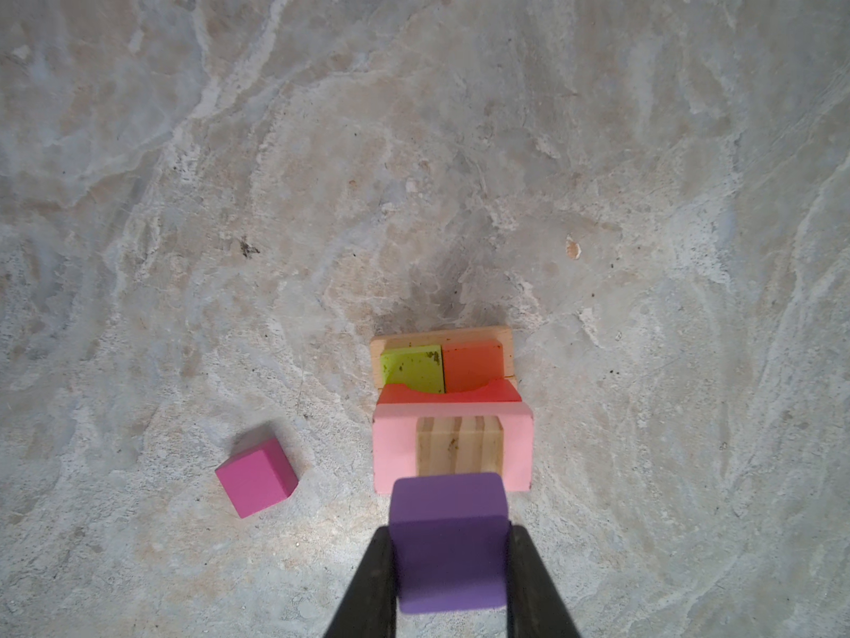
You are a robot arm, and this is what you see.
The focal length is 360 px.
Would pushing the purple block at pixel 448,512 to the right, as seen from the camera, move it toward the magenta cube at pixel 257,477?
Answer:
No.
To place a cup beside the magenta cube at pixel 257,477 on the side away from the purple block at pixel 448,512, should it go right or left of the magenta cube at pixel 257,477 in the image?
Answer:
Left.
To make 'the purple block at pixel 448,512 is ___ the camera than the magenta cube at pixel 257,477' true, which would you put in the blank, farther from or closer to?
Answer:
Closer to.
